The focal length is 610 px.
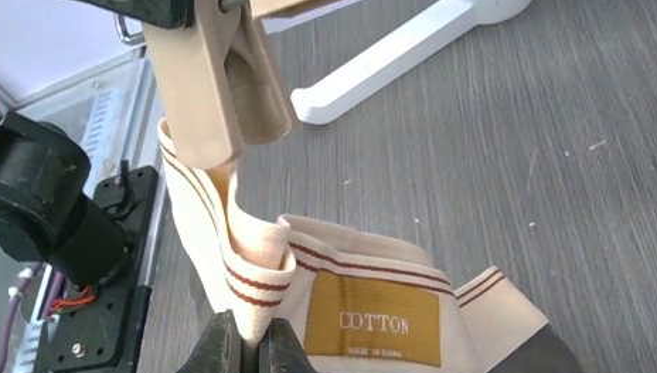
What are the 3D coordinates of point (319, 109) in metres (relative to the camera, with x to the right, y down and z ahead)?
(-0.009, -0.061, 0.508)

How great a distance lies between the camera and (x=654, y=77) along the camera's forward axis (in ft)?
1.386

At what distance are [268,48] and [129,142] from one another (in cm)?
50.3

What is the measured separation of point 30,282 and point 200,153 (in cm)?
47.4

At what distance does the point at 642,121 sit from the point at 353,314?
307 millimetres

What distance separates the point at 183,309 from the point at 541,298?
252mm

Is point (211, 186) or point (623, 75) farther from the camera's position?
point (623, 75)

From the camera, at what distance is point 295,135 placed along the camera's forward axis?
52.7 cm

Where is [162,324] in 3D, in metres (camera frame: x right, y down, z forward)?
(-0.128, 0.105, 0.453)

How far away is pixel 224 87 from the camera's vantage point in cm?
13.3

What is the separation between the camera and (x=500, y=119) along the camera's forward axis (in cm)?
45.0

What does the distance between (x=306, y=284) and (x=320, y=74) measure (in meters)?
0.419

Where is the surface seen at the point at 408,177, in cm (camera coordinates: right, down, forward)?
(5.6, -0.5, 44.9)

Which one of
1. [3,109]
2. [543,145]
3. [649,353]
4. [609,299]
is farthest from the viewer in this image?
[3,109]

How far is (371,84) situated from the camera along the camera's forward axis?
513 mm

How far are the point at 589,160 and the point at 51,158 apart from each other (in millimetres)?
358

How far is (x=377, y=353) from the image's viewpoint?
0.175 m

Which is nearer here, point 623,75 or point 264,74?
point 264,74

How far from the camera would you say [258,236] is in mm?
127

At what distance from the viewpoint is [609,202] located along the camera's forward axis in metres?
0.379

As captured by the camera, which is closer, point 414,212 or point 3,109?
point 414,212

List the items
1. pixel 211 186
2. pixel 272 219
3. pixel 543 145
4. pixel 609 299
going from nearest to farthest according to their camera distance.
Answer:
pixel 211 186
pixel 609 299
pixel 543 145
pixel 272 219

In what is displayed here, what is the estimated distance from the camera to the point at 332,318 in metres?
0.168
